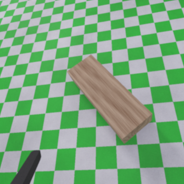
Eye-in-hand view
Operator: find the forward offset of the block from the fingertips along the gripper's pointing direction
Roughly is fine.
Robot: 8 cm
